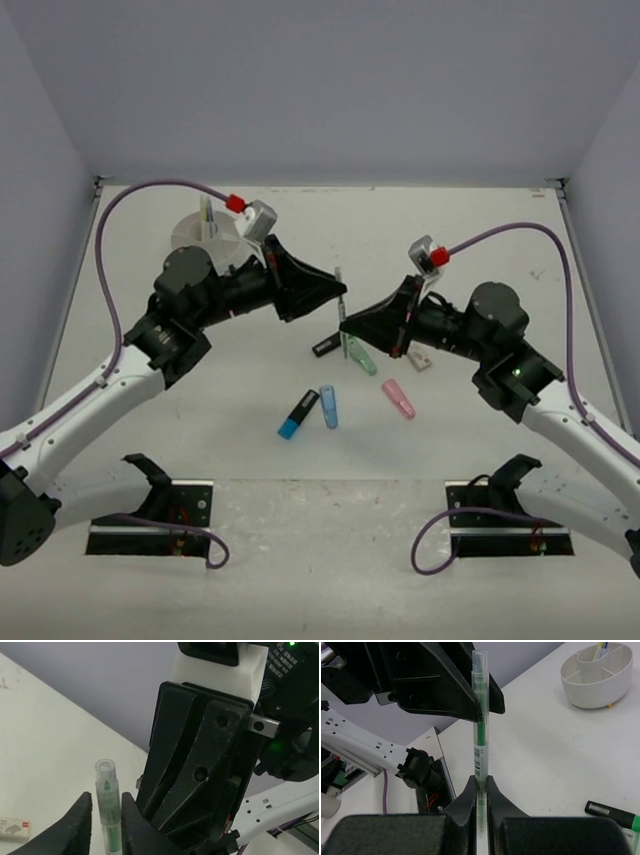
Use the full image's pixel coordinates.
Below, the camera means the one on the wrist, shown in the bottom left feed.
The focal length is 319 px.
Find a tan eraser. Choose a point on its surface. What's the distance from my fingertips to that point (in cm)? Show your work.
Where the fingertips would meet: at (103, 813), depth ≈ 14.8 cm
Tan eraser: at (10, 827), depth ≈ 46.8 cm
Ahead = object depth − fingertip depth = 46.8 − 14.8 = 32.0 cm
Right of the fingertips ≈ -15.4 cm
Down from the fingertips ≈ 7.4 cm
Total distance = √(ahead² + right² + down²) = √(32.0² + (-15.4)² + 7.4²) = 36.3 cm
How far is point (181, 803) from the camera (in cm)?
18.7
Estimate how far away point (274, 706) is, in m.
0.247
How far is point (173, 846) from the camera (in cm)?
8.8
